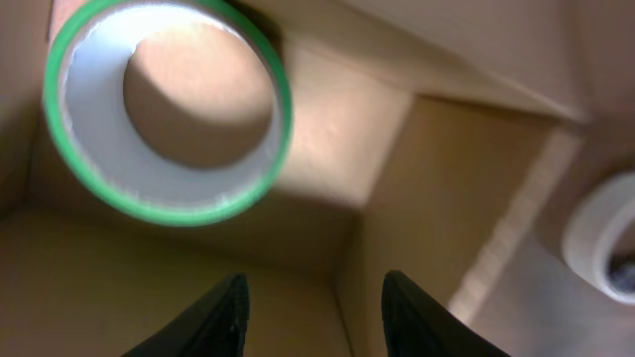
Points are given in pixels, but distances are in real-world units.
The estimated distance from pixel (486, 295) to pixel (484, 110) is 17.1 centimetres.
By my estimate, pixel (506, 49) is 18.2 centimetres from the camera.
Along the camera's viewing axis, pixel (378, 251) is 17.3 centimetres out.
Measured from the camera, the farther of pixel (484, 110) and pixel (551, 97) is pixel (551, 97).
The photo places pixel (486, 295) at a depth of 24.2 centimetres.
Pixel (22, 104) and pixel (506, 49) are 24.7 centimetres apart.
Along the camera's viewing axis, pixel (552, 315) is 25.9 centimetres out.
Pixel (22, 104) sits 14.3 centimetres from the camera.
